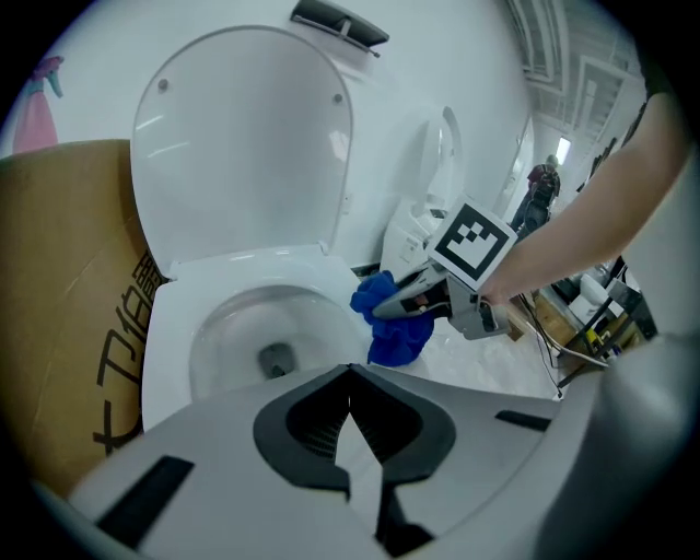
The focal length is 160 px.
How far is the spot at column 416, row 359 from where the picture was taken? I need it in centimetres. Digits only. 22.6
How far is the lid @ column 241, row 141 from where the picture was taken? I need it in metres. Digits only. 0.179
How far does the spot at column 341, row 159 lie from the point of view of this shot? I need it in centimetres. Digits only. 27.0
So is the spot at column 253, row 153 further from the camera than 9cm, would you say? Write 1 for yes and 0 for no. 1
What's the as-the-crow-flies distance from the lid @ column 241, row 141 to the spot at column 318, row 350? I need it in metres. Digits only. 0.429
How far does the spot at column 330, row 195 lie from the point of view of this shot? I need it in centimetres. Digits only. 30.2
